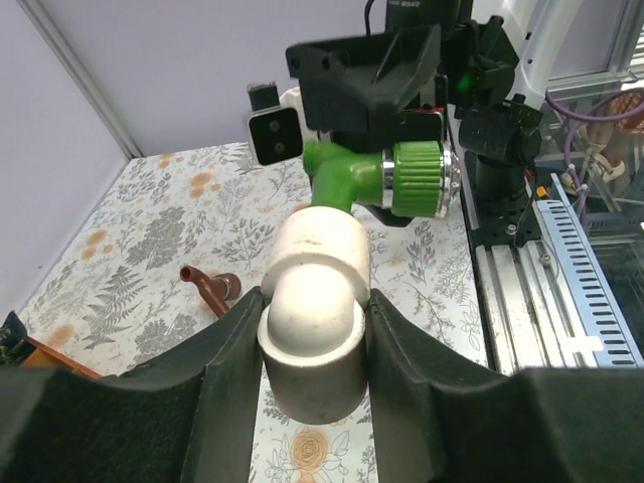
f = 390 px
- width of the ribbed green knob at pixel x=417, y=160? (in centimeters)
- 2.3 cm.
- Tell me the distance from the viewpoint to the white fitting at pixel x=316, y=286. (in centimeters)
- 11.4 cm.
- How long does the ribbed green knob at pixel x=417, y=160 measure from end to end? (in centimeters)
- 3.6 cm.
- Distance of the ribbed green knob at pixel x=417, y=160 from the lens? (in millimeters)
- 187 mm.
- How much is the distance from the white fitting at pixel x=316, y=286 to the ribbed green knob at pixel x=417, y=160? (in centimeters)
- 10.1 cm.
